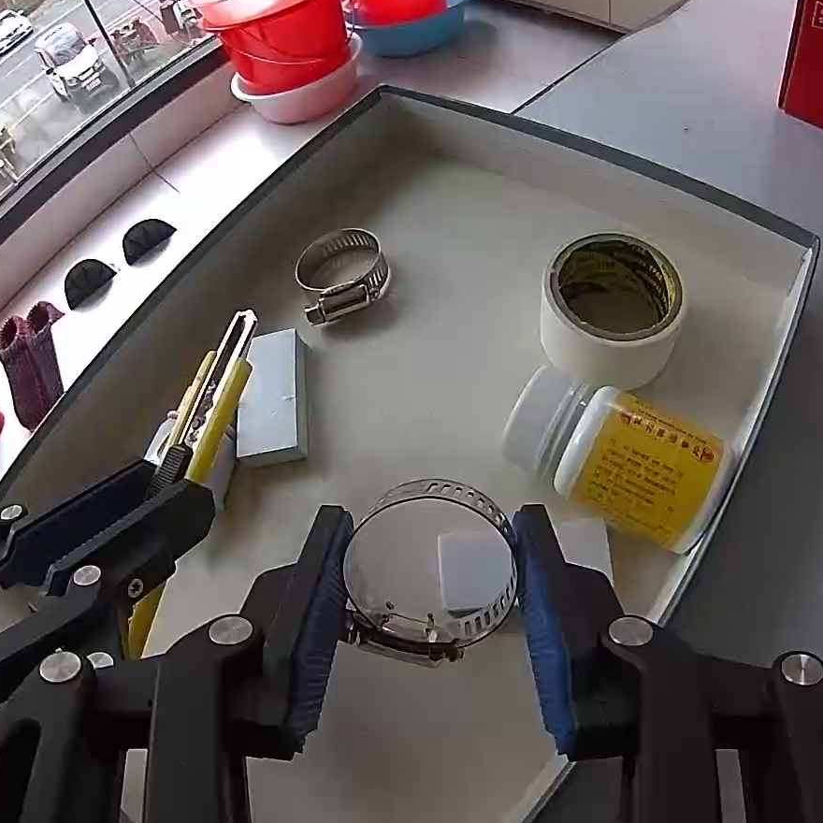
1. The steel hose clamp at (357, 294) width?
0.034 m
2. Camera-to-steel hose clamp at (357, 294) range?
0.209 m
